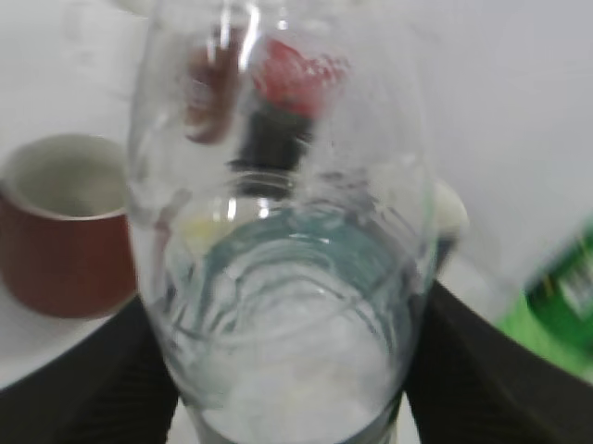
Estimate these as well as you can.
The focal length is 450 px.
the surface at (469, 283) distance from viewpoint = 0.415 metres
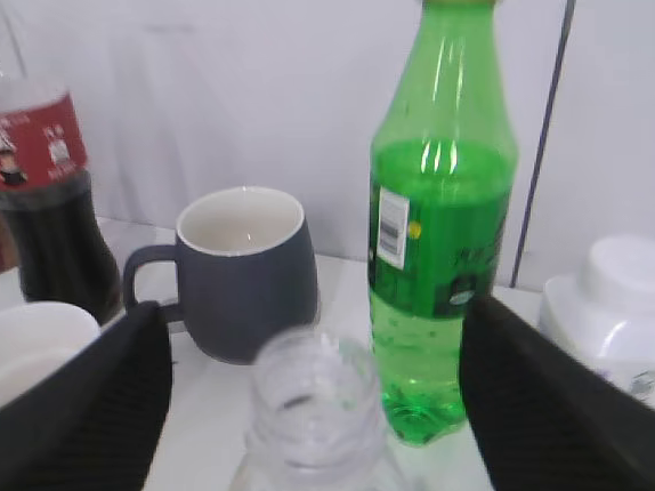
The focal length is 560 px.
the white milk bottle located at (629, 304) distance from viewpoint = 0.229 metres
